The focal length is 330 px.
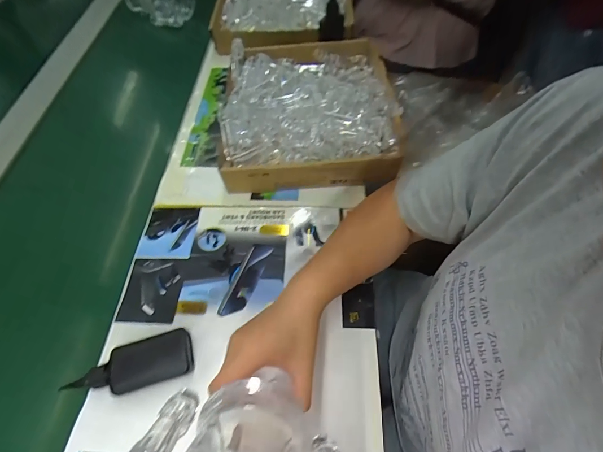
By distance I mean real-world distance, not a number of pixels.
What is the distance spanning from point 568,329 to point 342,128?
1.195 ft

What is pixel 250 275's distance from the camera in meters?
0.450

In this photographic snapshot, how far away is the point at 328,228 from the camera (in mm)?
490

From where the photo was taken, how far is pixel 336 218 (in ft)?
1.623

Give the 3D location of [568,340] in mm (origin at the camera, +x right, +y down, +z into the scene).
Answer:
(173, 74, 211)

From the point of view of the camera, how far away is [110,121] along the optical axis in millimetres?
1190

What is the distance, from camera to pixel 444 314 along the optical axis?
31.9 centimetres

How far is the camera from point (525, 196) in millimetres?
255

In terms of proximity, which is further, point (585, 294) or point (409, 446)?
point (409, 446)

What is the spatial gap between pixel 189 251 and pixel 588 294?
435mm

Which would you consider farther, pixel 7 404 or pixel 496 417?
pixel 7 404

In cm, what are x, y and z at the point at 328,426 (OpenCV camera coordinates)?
(2.9, 21.8, 35.3)

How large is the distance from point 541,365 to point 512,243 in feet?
0.303

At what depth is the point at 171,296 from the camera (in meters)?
0.439

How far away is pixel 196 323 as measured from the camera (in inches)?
16.42

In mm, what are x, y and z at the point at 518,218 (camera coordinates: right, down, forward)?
(174, -6, 262)

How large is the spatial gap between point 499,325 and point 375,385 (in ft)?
0.583

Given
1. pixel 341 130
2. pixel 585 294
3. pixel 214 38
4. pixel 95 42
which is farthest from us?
pixel 95 42

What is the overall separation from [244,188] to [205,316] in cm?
20.1

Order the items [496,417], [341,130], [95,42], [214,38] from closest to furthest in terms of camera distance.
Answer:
[496,417]
[341,130]
[214,38]
[95,42]

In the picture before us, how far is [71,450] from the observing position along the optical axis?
1.140ft

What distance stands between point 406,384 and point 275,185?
1.062 feet

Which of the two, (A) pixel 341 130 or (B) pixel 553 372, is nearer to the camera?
(B) pixel 553 372
